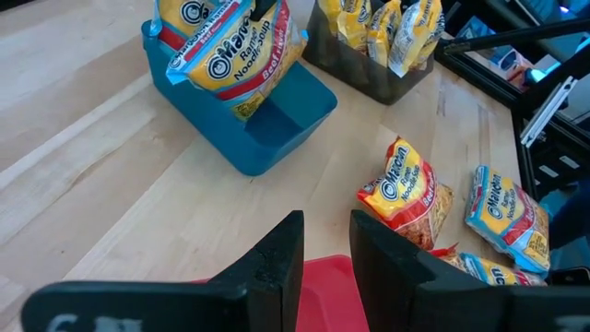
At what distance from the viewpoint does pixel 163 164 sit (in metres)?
0.288

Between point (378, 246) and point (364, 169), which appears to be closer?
point (378, 246)

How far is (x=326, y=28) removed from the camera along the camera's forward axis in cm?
42.2

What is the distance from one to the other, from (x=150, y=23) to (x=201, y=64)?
0.269 ft

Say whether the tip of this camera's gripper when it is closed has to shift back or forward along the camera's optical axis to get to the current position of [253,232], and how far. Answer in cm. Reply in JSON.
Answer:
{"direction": "forward", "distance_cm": 17.7}

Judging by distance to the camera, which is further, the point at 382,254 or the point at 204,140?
the point at 204,140

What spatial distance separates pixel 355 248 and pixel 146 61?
0.353 meters

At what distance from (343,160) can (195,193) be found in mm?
188

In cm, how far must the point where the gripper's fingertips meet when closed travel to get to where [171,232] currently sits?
19.4

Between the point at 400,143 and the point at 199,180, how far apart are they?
24.4 centimetres

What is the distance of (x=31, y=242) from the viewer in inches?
8.54

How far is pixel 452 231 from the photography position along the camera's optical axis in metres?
0.392

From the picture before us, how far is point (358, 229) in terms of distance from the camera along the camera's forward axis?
91mm

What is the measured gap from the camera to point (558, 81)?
23.56 inches

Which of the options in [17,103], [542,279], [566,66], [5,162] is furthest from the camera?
[566,66]

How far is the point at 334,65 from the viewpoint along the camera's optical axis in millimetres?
459

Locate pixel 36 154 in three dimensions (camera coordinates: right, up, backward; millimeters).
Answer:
(-221, 13, -249)

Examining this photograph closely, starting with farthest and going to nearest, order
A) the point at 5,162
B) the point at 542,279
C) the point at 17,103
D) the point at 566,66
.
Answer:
1. the point at 566,66
2. the point at 542,279
3. the point at 17,103
4. the point at 5,162

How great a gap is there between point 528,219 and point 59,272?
514mm

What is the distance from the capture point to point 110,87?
31.1 centimetres

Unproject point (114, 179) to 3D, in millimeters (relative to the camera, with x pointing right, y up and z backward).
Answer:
(-162, -9, -263)

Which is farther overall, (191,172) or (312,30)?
(312,30)

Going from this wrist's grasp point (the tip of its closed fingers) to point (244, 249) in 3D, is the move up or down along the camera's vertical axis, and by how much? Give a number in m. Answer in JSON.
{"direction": "down", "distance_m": 0.055}

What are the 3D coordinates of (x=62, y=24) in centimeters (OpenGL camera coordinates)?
(-26.2, 16.2, -32.9)

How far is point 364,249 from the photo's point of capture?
3.39 inches

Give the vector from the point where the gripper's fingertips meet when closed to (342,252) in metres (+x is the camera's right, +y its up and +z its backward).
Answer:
(0.037, -0.067, -0.203)

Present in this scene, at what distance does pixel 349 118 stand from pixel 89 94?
316 mm
